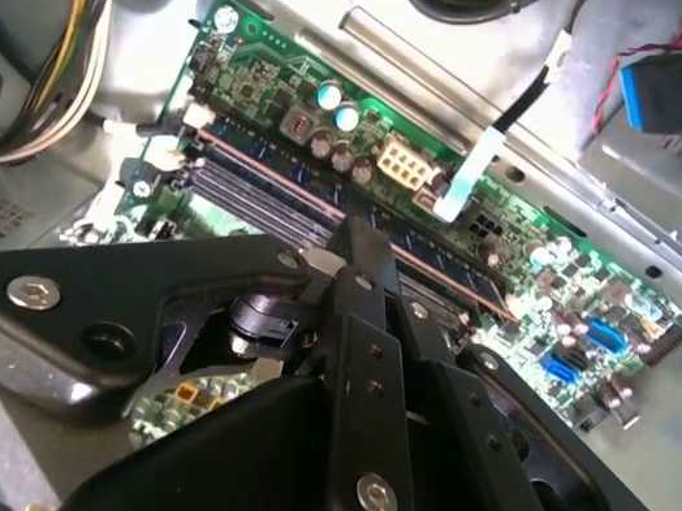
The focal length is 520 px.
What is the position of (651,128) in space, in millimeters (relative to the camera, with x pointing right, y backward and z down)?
(99, -164, -41)

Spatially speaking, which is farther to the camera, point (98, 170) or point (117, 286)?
point (98, 170)

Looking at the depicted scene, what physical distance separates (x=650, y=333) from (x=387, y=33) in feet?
0.584

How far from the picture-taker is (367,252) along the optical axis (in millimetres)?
142

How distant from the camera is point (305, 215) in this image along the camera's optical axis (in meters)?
0.204

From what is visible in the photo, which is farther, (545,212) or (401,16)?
(545,212)

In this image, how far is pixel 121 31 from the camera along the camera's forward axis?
0.187 m

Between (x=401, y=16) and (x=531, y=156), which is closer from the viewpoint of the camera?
(x=401, y=16)

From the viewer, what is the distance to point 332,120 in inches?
7.34

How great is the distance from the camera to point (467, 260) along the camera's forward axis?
0.695 ft

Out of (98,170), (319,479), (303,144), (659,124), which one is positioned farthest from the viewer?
(98,170)

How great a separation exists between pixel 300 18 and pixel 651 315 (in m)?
0.197

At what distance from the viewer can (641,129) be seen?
0.168m

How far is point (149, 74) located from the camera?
19.4 centimetres

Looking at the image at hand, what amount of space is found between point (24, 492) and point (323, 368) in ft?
0.156

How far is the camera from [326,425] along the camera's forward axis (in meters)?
0.073

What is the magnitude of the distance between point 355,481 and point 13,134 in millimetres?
183

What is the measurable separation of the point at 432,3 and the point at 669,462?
8.34 inches

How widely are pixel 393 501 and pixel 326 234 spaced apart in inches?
5.93

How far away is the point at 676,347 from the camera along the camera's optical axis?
237 mm

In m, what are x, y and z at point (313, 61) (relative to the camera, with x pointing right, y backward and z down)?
(-0.010, -0.183, -0.069)

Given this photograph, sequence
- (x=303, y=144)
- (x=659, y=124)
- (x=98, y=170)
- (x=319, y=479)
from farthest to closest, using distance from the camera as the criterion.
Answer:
(x=98, y=170), (x=303, y=144), (x=659, y=124), (x=319, y=479)

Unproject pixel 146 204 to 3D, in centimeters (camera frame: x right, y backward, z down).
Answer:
(-7.8, -20.7, -2.0)
